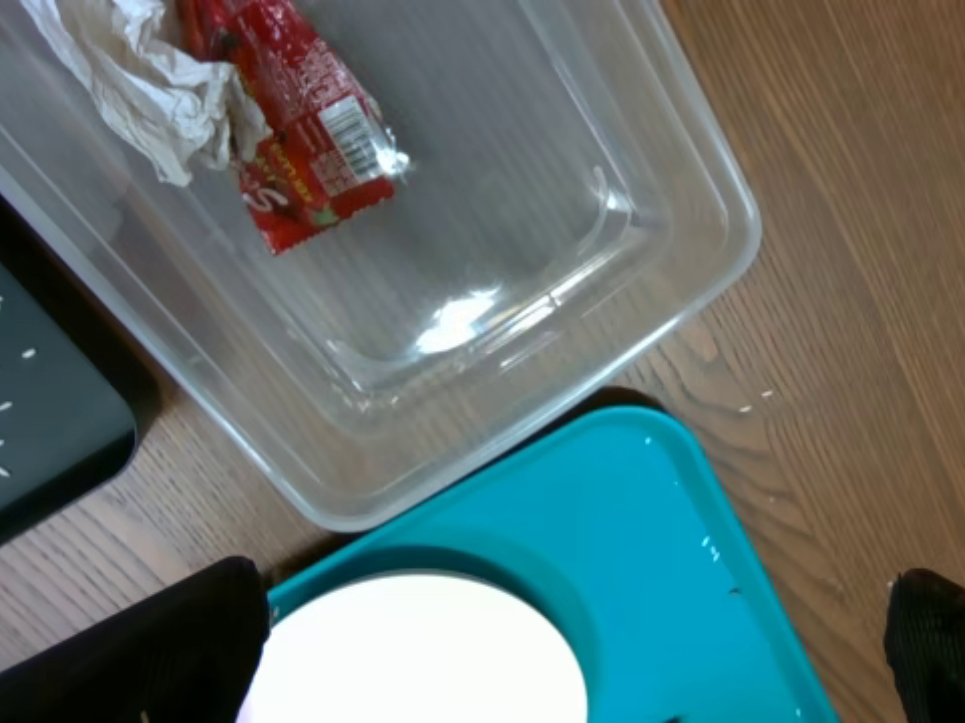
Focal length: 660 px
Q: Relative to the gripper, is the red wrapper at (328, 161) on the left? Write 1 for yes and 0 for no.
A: 1
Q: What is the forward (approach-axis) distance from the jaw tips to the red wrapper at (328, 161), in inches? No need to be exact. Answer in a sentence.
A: In the gripper's forward direction, the gap from the tips to the red wrapper at (328, 161) measures 8 inches.
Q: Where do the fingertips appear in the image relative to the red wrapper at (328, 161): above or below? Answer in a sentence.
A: In the image, the fingertips are below the red wrapper at (328, 161).
